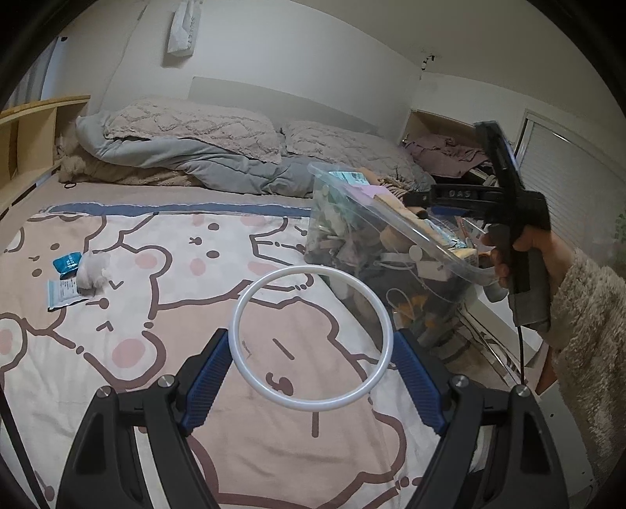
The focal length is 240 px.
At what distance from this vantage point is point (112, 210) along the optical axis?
0.407 meters

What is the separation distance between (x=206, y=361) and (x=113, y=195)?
0.704m

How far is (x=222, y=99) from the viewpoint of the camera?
2.962 ft

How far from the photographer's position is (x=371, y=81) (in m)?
1.123

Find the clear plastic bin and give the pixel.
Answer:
[395, 223]

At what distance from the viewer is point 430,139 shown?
131.7cm

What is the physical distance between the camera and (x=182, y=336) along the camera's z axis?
0.262 meters

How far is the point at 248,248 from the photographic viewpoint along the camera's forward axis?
1.510 ft

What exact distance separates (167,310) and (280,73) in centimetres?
124.4

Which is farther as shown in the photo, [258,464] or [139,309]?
[139,309]

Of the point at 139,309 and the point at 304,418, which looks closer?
the point at 304,418

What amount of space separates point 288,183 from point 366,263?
0.567 meters

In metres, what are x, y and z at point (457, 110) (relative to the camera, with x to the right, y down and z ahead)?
(0.897, -0.962, 1.024)

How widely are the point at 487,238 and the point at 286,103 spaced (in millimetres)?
1232

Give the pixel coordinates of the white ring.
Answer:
(312, 338)

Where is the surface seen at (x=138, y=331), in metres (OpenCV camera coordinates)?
(-0.220, 0.080, 0.241)

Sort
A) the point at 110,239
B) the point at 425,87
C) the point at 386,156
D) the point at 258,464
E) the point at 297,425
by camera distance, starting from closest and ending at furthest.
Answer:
the point at 258,464, the point at 297,425, the point at 110,239, the point at 386,156, the point at 425,87

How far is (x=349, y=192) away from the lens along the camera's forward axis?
13.88 inches

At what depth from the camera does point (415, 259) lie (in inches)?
10.94
